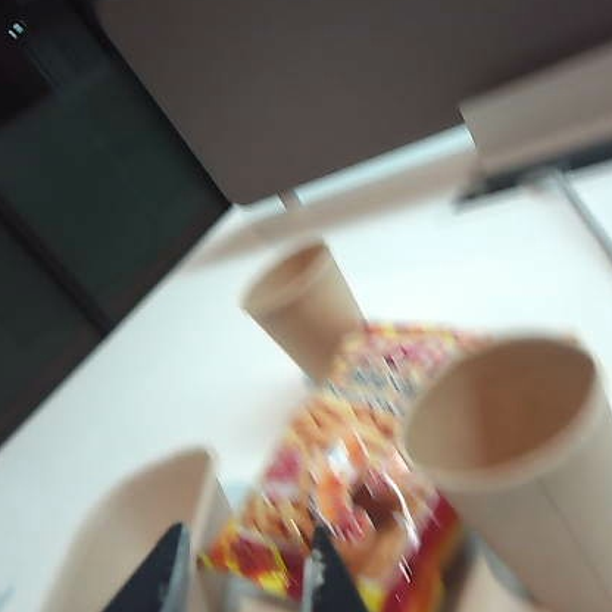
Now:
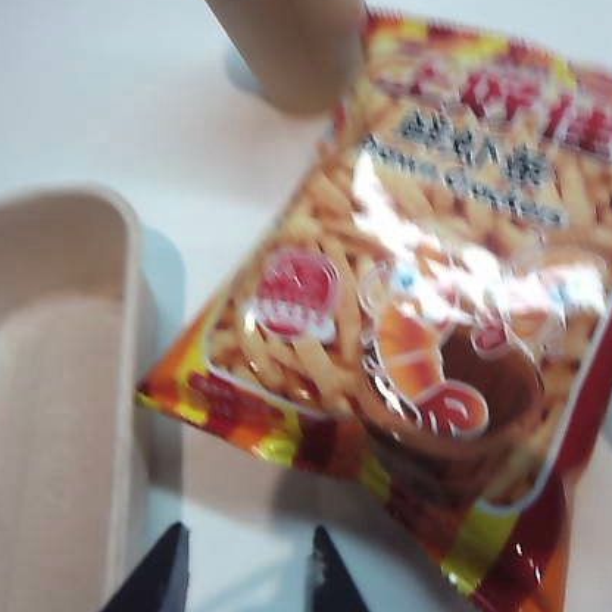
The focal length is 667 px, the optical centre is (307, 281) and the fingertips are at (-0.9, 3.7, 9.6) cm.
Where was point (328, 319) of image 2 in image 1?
[295, 486]
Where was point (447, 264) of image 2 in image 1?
[360, 446]
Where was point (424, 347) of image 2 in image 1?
[340, 492]
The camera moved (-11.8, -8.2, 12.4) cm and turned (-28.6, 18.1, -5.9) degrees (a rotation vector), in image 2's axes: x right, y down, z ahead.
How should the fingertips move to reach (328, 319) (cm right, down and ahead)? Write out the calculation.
Same point in image 1: (295, 486)
Lens distortion: small
With the camera's turn undone = (295, 486) rotated by (28.6, -18.1, 5.9) degrees = (70, 131)
Disparity in x = 70 - 328 = -258 px
Pixels from centre = 70 - 307 = -237 px
Depth = (focal length * move right - pixels from centre * move ahead) / disparity = (667 * (-11.8) - (-237) * 12.4) / (-258) = (-7870.6 - (-2938.8)) / (-258) = -4931.8 / (-258) = 19.1 cm
Right of the camera = (x - centre x) * depth / focal length = (328 - 307) * 19.1 / 667 = 0.6 cm
Down from the camera = (y - centre y) * depth / focal length = (319 - 281) * 19.1 / 667 = 1.1 cm
From the fingertips = (right, down, depth) - fingertips = (0.6, 1.1, 19.1) - (-0.9, 3.7, 9.6) = (1.5, -2.6, 9.5) cm
Is that point where the fingertips would close? no
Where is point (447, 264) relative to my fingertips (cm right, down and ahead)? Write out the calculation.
Same point in image 1: (360, 446)
Lens distortion: small
With the camera's turn undone = (360, 446) rotated by (28.6, -18.1, 5.9) degrees = (142, 97)
Disparity in x = 142 - 447 = -305 px
Pixels from centre = 142 - 307 = -165 px
Depth = (focal length * move right - pixels from centre * move ahead) / disparity = (667 * (-11.8) - (-165) * 12.4) / (-305) = (-7870.6 - (-2046)) / (-305) = -5824.6 / (-305) = 19.1 cm
Right of the camera = (x - centre x) * depth / focal length = (447 - 307) * 19.1 / 667 = 4.0 cm
Down from the camera = (y - centre y) * depth / focal length = (264 - 281) * 19.1 / 667 = -0.5 cm
From the fingertips = (right, down, depth) - fingertips = (4.0, -0.5, 19.1) - (-0.9, 3.7, 9.6) = (4.9, -4.2, 9.5) cm
Is that point where the fingertips would close? no
